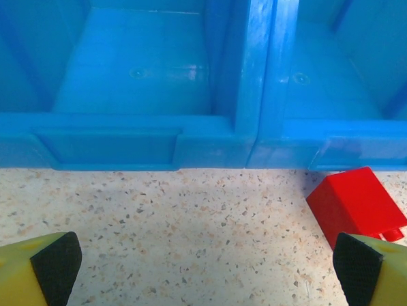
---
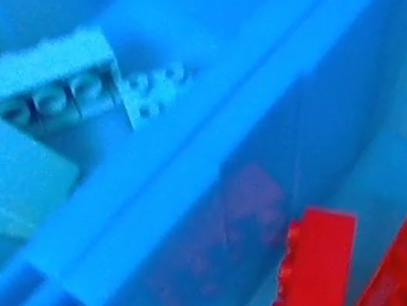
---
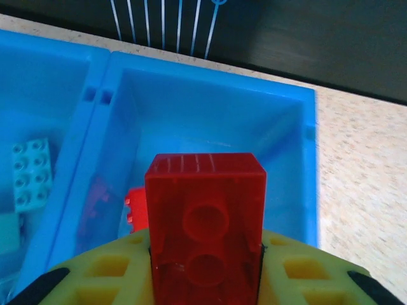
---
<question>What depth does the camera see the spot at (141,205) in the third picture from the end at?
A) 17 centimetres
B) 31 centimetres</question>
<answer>A)</answer>
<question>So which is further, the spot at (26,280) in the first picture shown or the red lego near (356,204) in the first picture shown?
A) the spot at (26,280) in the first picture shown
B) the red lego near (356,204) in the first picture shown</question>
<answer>B)</answer>
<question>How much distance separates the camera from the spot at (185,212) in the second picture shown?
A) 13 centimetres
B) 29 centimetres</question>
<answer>A)</answer>
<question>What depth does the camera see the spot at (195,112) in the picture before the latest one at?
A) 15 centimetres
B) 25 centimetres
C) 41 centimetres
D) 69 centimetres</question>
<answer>A)</answer>
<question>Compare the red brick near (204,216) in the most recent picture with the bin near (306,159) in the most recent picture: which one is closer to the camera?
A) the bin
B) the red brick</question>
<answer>B)</answer>
